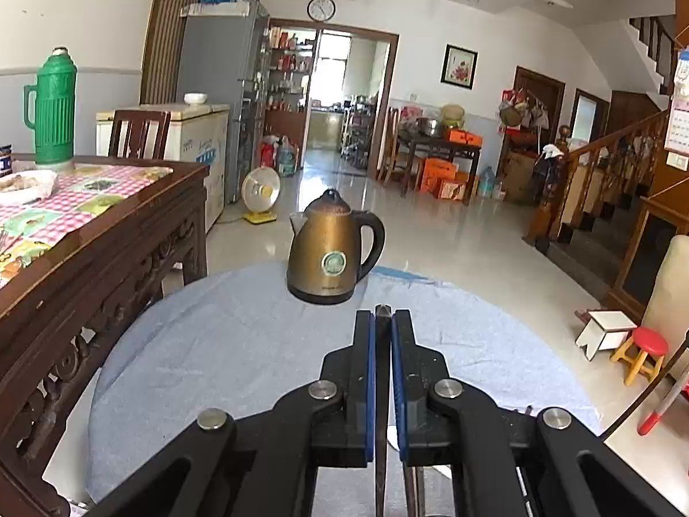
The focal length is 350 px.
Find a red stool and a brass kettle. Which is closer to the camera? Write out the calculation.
Red stool: pixel (650, 342), depth ≈ 136.8 cm
Brass kettle: pixel (324, 261), depth ≈ 70.9 cm
Depths: 70.9 < 136.8
Closer to the camera: brass kettle
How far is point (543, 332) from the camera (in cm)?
183.1
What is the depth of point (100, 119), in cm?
131.3
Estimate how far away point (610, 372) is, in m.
1.480
